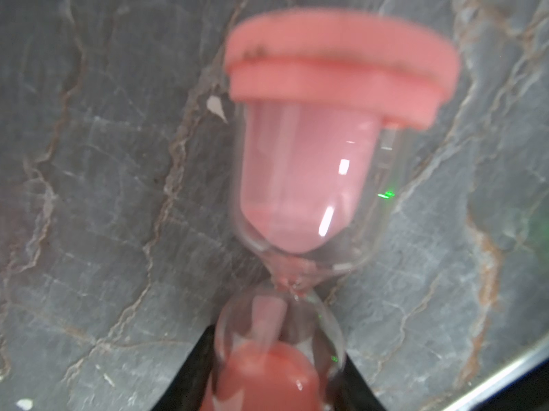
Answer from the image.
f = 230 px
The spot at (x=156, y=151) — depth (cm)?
Looks like 7.4 centimetres.
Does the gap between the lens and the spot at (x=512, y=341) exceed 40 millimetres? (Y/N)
Y
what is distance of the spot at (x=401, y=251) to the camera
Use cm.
Around 8.5 centimetres.
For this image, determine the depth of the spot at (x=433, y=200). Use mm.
79 millimetres, roughly.
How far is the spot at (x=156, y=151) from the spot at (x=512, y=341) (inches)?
Best guess: 6.2 inches.
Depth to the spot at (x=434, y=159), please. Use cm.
About 7.5 centimetres from the camera.
